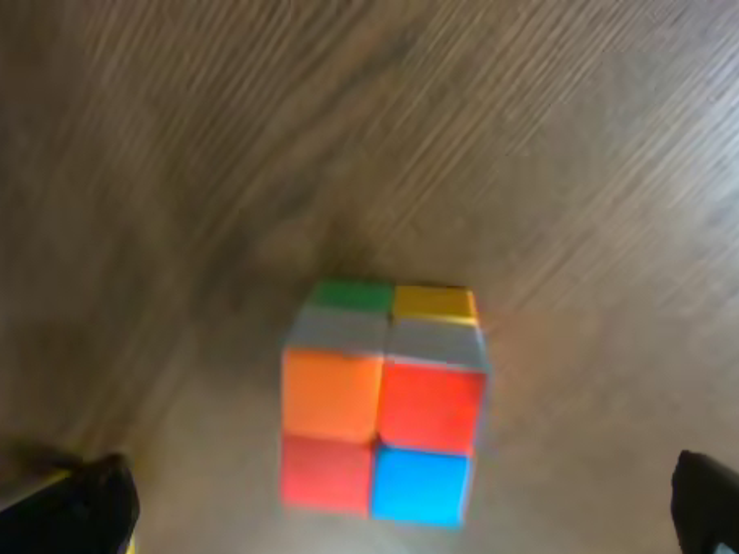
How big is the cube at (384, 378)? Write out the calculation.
Actual span ≈ 6.5 cm
Endpoints: (376, 517), (390, 287)
Span in pixels = √((390 - 376)² + (517 - 287)²) = 230 px
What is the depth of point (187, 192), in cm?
16.3
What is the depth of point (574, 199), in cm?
15.4
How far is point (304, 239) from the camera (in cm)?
16.6
